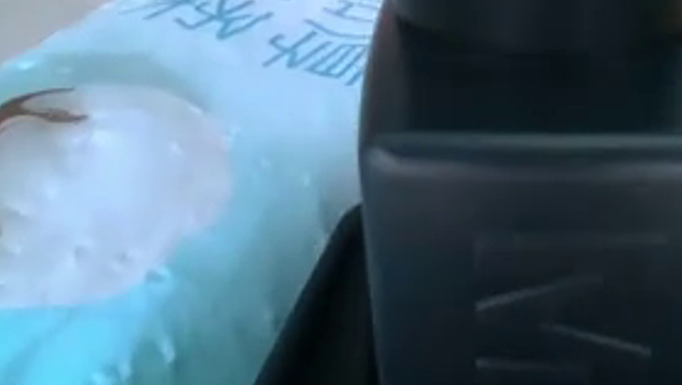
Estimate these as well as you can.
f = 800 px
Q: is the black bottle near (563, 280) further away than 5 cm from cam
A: Yes.
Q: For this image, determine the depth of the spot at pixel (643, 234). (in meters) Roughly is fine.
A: 0.06 m.
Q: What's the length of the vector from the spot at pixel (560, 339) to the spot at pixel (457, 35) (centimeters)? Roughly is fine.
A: 3 cm.
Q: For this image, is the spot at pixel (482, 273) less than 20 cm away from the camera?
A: Yes.
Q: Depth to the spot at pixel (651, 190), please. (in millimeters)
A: 62 mm.
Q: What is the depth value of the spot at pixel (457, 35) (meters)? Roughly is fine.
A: 0.08 m.
